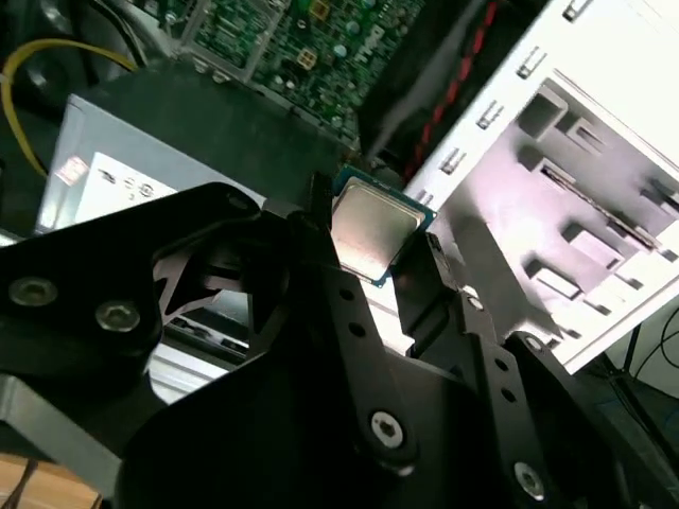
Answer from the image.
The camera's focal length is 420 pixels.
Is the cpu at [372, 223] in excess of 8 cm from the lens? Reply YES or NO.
YES
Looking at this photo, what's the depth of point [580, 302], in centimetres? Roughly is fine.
Roughly 43 cm from the viewpoint.
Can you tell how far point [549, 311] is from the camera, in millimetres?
I'd estimate 428 mm.
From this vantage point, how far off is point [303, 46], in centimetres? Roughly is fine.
It's 29 cm away.
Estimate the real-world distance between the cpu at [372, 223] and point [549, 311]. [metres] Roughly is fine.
They're about 0.35 m apart.
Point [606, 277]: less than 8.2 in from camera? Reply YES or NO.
NO
